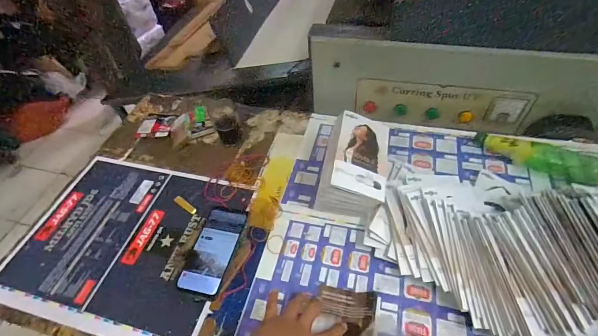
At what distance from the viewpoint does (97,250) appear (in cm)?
61.6

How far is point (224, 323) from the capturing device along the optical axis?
519 millimetres

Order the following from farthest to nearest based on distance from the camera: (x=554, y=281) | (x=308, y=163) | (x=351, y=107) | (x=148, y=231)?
(x=351, y=107), (x=308, y=163), (x=148, y=231), (x=554, y=281)

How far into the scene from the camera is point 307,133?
0.780 m

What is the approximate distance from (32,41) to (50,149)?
0.617m

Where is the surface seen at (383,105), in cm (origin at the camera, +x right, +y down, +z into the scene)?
(21.3, -15.9, 81.3)

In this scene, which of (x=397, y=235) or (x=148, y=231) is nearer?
(x=397, y=235)

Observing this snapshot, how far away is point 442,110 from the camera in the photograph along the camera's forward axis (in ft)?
2.580

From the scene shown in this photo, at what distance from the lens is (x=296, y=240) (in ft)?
1.974

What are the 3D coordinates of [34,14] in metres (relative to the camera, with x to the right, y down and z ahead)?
(-1.459, -0.847, 1.774)

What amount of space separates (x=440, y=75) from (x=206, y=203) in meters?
0.592

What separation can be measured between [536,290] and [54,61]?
242.4cm

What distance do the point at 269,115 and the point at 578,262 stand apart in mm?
667

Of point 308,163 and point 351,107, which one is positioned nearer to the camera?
point 308,163

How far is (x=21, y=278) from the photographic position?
0.587 metres

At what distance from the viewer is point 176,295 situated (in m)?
0.556

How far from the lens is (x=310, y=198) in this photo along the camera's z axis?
0.656 metres

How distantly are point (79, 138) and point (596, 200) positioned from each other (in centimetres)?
236.6

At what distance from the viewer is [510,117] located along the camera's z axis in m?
0.749

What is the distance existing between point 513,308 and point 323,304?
273mm

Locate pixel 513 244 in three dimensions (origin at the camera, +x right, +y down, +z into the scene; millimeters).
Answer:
(333, 120, 501)

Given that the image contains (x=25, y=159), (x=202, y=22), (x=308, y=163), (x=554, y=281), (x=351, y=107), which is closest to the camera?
(x=554, y=281)
